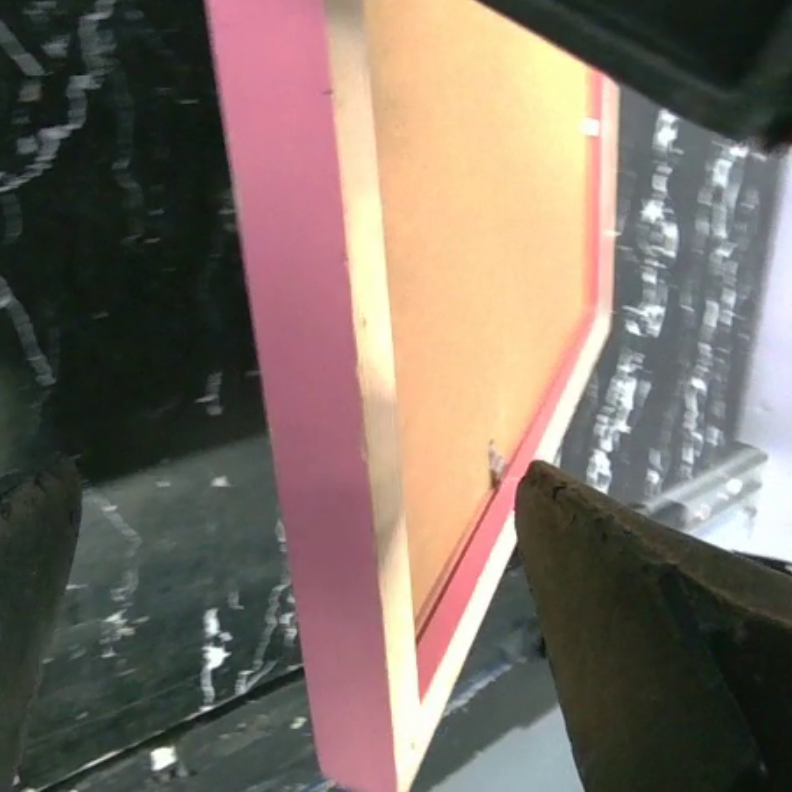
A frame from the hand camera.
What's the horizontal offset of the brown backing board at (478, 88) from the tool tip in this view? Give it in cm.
5.2 cm right
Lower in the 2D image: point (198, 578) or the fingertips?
point (198, 578)
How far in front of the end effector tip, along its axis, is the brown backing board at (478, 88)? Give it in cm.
12.3 cm
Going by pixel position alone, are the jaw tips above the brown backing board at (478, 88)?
no
